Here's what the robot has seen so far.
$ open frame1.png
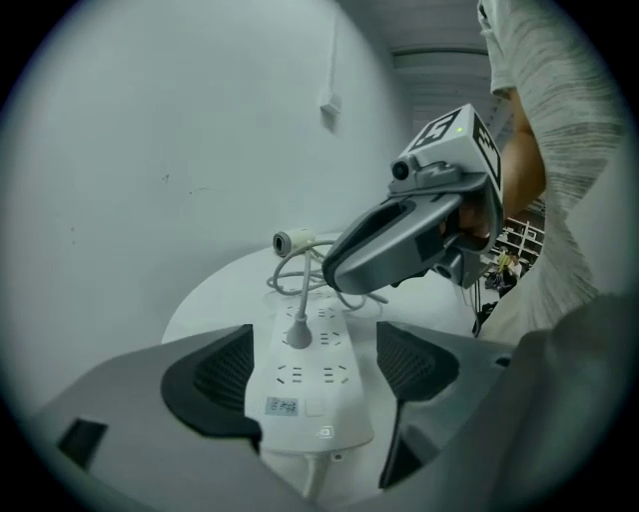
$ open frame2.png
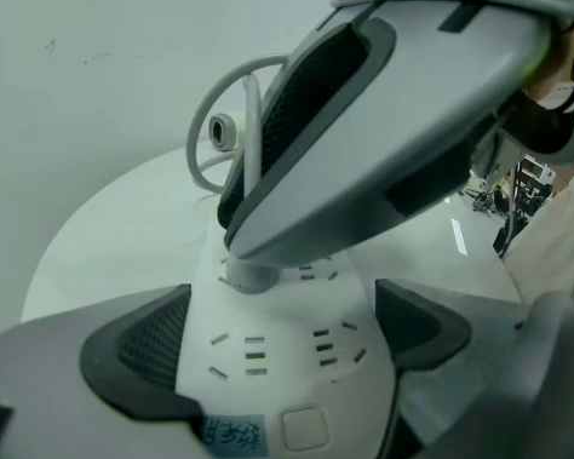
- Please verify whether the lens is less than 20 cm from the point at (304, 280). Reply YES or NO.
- YES.
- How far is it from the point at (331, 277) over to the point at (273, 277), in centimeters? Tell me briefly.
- Around 3.1 cm, point to point.
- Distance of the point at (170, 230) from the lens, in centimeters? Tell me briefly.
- 15.0 cm.
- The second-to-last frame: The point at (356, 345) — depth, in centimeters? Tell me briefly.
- Estimated at 17.4 cm.
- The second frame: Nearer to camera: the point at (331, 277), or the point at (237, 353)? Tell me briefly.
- The point at (237, 353).
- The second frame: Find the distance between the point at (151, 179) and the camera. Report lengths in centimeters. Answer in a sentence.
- It's roughly 21.0 cm from the lens.
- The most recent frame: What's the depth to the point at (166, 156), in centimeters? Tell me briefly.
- Close to 27.4 cm.
